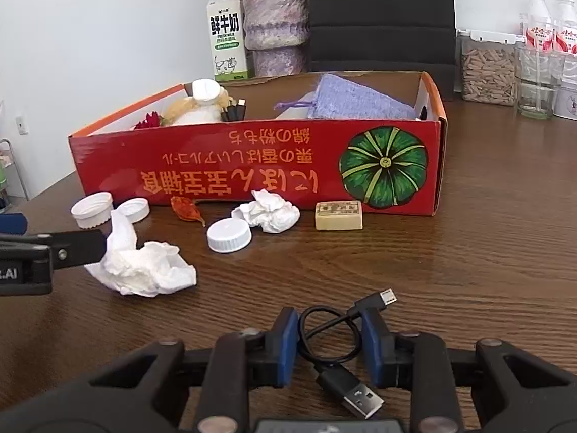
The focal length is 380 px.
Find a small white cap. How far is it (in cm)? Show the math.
Pixel: (229, 235)
Edge pixels: (207, 240), (250, 230)
Span in pixels = sqrt((250 - 207)**2 + (240 - 230)**2) = 44 px
Real span ~ 2.9 cm
Distance from the camera = focal length * real span / span in pixels = 380 * 2.9 / 44 = 25.0 cm
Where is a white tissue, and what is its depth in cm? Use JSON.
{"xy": [153, 269], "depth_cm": 19.6}
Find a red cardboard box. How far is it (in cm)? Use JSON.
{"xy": [386, 164], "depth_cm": 24.7}
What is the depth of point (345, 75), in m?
0.431
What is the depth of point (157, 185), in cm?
28.9
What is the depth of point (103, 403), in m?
0.055
